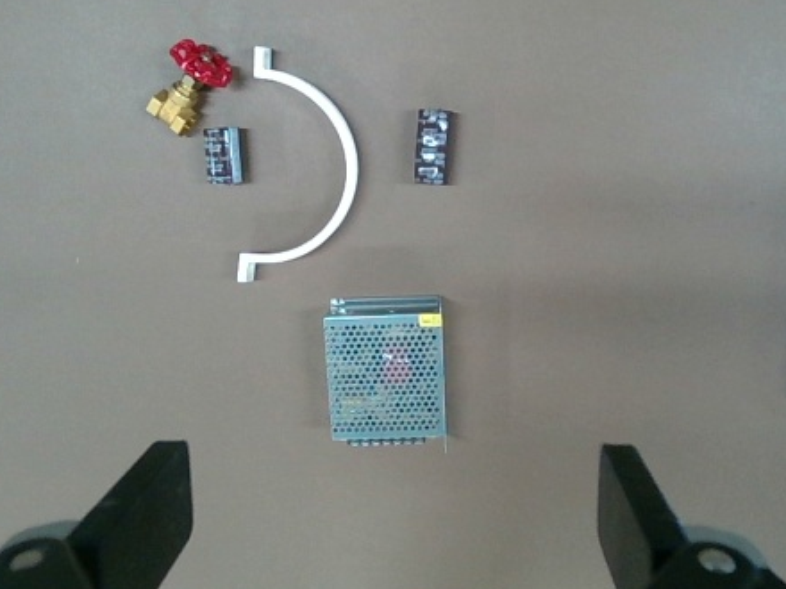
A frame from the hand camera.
To line up with the perforated metal power supply box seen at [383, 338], the gripper must shift left.
